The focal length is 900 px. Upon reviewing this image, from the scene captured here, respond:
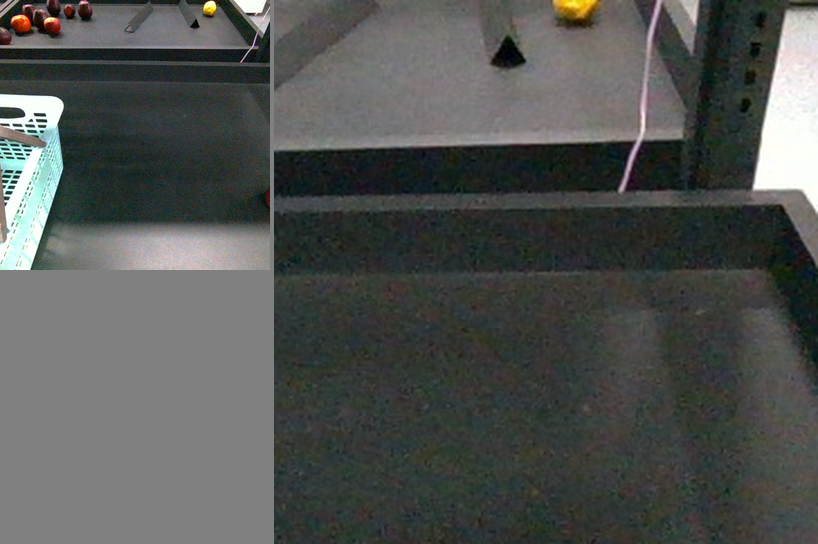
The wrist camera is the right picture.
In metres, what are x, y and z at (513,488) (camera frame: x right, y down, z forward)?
(-0.023, 0.148, 0.613)

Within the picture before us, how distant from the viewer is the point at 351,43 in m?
1.284

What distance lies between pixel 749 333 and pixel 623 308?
10.6 cm

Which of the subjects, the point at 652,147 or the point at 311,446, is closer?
the point at 311,446

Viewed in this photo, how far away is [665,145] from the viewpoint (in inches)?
34.75

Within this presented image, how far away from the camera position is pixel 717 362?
732mm

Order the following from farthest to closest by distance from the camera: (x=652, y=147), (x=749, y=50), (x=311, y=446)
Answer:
(x=652, y=147) → (x=749, y=50) → (x=311, y=446)

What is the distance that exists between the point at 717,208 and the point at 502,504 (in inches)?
13.52

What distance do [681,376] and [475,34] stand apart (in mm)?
754

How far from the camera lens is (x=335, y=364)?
0.711 metres

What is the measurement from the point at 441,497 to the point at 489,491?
1.28 inches

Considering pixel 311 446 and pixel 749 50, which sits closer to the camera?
pixel 311 446

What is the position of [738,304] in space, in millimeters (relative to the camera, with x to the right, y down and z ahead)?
(165, 28, 795)

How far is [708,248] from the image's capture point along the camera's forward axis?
82.4 cm

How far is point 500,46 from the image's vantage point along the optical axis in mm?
1198

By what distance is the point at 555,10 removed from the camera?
138.7 centimetres

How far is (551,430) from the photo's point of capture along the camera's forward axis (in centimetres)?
66.2

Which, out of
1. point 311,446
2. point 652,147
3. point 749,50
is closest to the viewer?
point 311,446

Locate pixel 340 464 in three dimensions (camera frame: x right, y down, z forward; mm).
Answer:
(-146, 136, 624)

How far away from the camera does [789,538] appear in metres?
0.588

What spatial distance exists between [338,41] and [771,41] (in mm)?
736

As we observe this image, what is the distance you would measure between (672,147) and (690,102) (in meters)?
0.053
